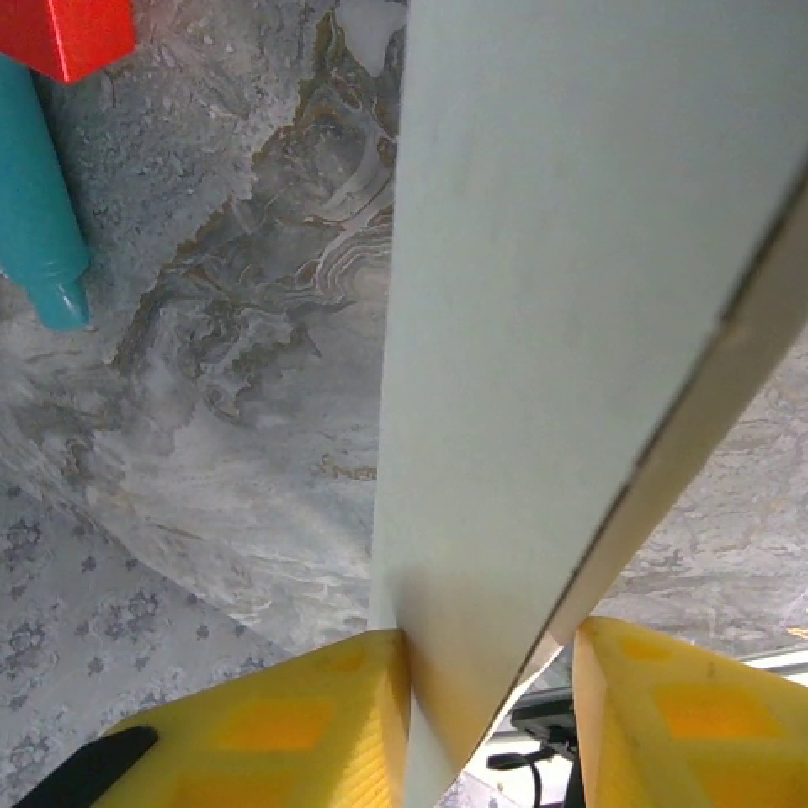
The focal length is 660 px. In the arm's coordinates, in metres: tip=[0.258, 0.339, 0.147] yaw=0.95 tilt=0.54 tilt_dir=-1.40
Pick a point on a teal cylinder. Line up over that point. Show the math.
Teal cylinder: at (0, 150)
Going straight down, the gripper lands at: (494, 653)
Gap right in the image ≈ -0.214 m
Gap up in the image ≈ -0.005 m (as if seen from straight overhead; perspective puts the point's pixel above the landing spot)
Image right, in the arm's axes = (cos(yaw), sin(yaw)) = (cos(0.95), sin(0.95)) = (0.582, 0.813)
Image up, in the arm's axes = (-sin(yaw), cos(yaw)) = (-0.813, 0.582)
Move = gap right * image right + gap up * image up = -0.214 * (0.582, 0.813) + (-0.005) * (-0.813, 0.582) = (-0.120, -0.177) m
New position = tip + move = (0.258, 0.339) + (-0.120, -0.177) = (0.138, 0.162) m
Distance to move = sqrt((-0.120)^2 + (-0.177)^2) = 0.214 m
Lined up before moving (within 0.02 m)? 0.214 >= 0.02, so no
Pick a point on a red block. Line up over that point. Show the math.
Red block: at (64, 37)
Going straight down, the gripper lands at: (494, 653)
Gap right in the image ≈ -0.162 m
Gap up in the image ≈ 0.035 m
Image right, in the arm's axes = (cos(yaw), sin(yaw)) = (cos(0.95), sin(0.95)) = (0.582, 0.813)
Image up, in the arm's axes = (-sin(yaw), cos(yaw)) = (-0.813, 0.582)
Move = gap right * image right + gap up * image up = -0.162 * (0.582, 0.813) + 0.035 * (-0.813, 0.582) = (-0.123, -0.111) m
New position = tip + move = (0.258, 0.339) + (-0.123, -0.111) = (0.135, 0.228) m
Distance to move = sqrt((-0.123)^2 + (-0.111)^2) = 0.166 m
Lined up before moving (within 0.02 m)? 0.166 >= 0.02, so no
